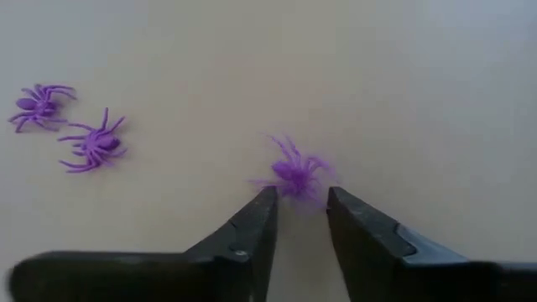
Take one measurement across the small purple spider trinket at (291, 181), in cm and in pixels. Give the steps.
True span ≈ 1.9 cm
Edges: (282, 196), (307, 156)
Span in pixels = √((307 − 282)² + (196 − 156)²) = 47 px
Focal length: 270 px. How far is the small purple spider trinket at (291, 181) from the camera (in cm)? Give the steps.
Depth = focal length × true span ÷ span in pixels = 270 × 1.9 ÷ 47 = 10.9 cm
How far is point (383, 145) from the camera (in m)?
0.110
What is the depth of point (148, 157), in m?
0.121
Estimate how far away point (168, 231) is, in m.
0.110
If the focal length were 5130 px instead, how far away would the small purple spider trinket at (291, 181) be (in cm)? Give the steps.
Depth = focal length × true span ÷ span in pixels = 5130 × 1.9 ÷ 47 = 207.4 cm
